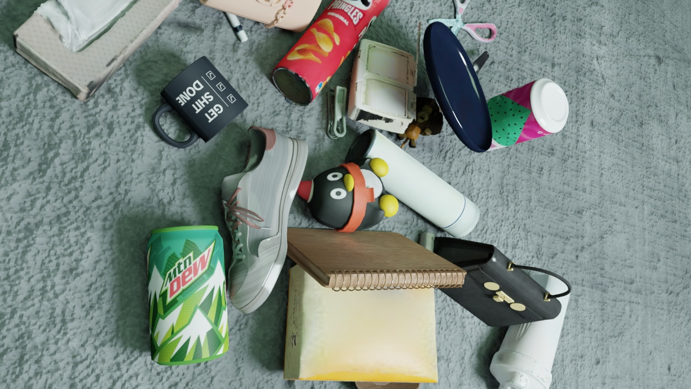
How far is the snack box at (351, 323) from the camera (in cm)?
64.9
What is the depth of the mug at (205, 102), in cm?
60.3
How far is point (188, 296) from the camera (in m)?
0.515
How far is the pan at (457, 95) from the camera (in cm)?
78.3
